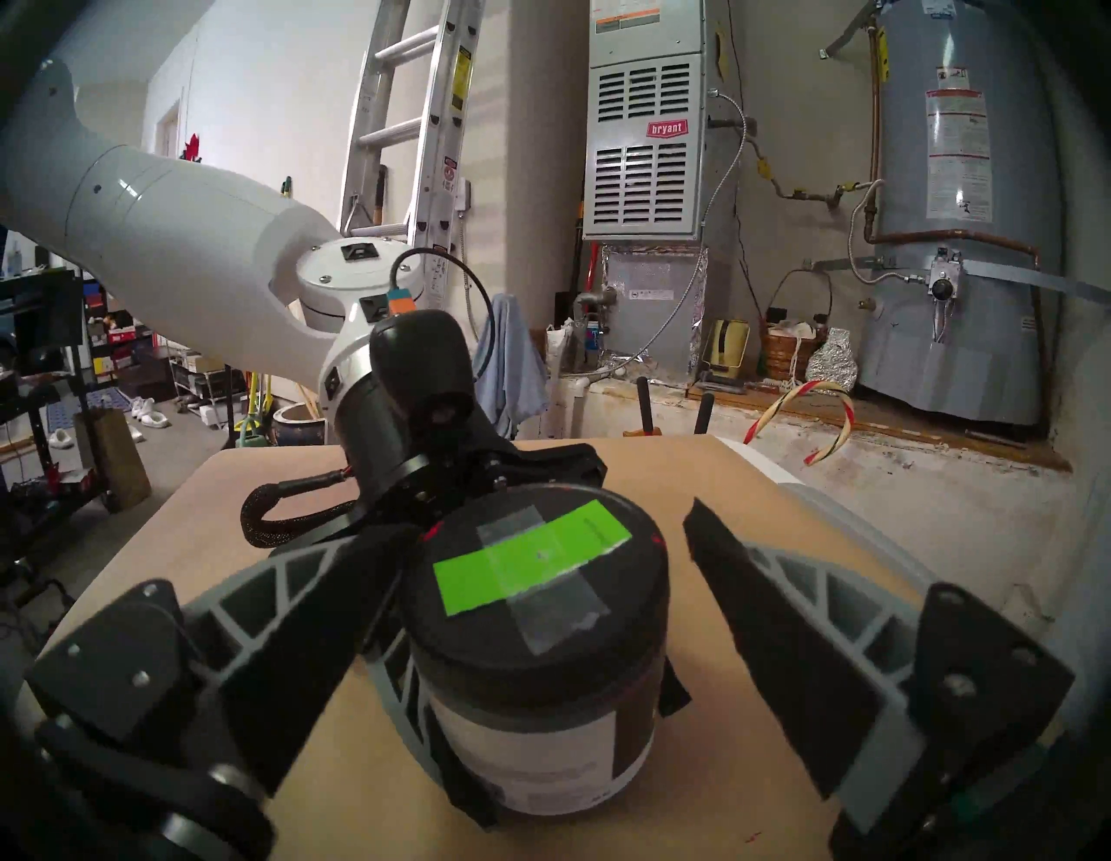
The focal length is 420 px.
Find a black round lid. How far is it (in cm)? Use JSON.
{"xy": [476, 656], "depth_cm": 7.9}
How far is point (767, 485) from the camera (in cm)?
32.6
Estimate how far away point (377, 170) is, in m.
1.37
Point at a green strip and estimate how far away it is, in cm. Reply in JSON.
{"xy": [534, 557], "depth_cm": 9.9}
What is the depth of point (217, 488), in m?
0.28
